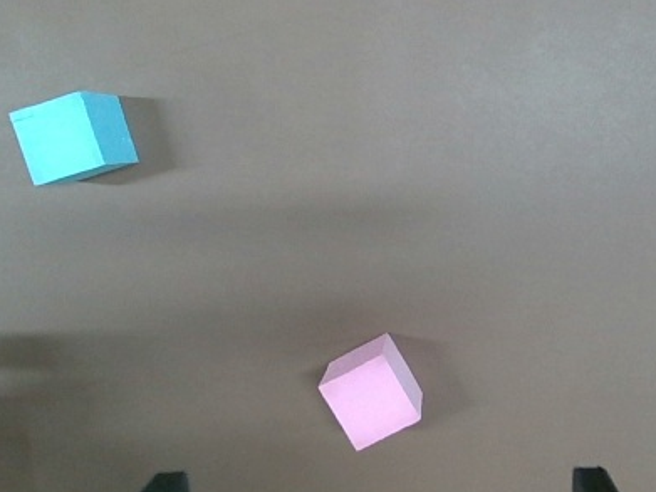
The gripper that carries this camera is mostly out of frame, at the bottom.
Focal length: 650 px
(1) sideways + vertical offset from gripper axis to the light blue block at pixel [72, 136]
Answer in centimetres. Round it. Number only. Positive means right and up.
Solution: [-26, 10]
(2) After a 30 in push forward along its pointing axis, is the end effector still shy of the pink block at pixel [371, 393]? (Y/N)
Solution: N
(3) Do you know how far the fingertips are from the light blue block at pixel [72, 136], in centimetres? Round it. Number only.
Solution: 44
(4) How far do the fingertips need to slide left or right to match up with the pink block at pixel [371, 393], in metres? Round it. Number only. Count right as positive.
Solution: -0.03
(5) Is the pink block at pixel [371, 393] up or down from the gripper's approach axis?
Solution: down
